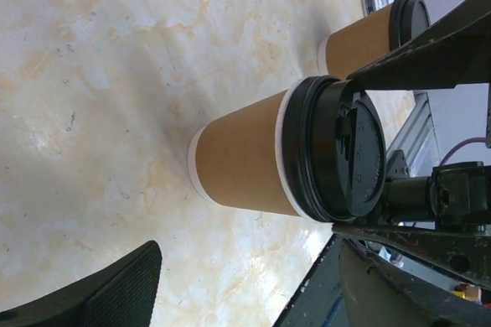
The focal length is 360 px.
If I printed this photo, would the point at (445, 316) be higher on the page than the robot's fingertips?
no
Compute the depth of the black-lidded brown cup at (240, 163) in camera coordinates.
216mm
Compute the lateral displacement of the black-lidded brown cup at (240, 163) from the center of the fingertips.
left 5mm
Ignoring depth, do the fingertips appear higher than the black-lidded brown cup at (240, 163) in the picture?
no
